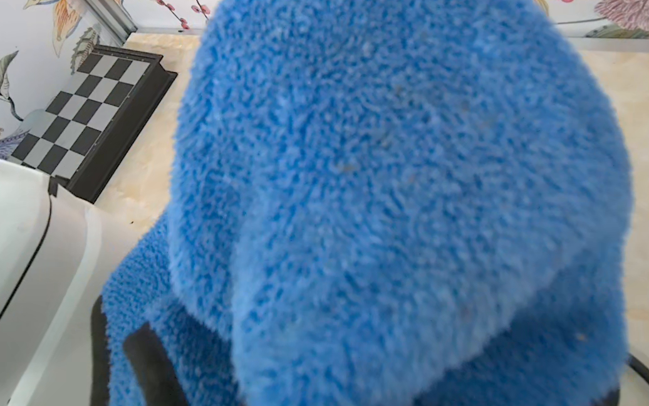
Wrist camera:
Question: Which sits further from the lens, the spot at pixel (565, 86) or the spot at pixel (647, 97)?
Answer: spot at pixel (647, 97)

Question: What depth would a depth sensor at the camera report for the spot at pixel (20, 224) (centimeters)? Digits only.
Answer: 19.3

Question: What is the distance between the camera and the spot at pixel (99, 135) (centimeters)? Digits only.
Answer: 50.1

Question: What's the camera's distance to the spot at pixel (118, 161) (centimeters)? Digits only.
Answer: 51.4

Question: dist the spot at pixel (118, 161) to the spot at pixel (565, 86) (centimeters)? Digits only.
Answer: 54.0

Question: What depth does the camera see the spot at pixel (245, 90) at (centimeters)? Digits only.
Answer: 6.4

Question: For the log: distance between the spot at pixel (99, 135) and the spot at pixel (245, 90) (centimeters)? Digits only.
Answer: 51.7

